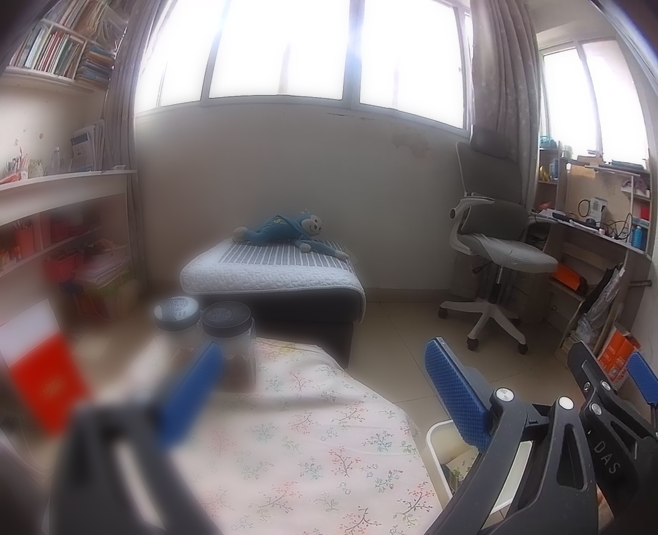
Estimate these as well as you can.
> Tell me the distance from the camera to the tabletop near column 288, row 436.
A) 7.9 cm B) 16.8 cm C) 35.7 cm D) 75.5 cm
C
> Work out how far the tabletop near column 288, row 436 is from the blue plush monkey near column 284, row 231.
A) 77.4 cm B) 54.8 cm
A
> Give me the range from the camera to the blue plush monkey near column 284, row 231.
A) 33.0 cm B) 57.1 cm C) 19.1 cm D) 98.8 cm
D
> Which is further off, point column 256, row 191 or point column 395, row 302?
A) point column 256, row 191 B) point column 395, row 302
B
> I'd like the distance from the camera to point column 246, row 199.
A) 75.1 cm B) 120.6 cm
B
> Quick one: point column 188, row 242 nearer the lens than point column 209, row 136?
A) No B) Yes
A
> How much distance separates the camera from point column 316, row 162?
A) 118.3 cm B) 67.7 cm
A
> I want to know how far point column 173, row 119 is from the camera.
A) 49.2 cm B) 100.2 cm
B
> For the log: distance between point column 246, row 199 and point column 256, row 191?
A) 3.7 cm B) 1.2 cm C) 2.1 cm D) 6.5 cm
D
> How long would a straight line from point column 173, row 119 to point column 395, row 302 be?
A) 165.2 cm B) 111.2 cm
A
